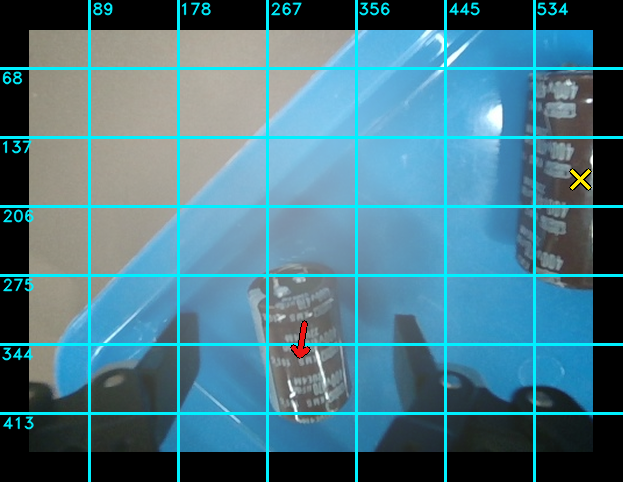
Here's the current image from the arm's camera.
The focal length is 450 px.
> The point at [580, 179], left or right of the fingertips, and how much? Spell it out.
Three inches to the right.
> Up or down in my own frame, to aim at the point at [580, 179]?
Up.
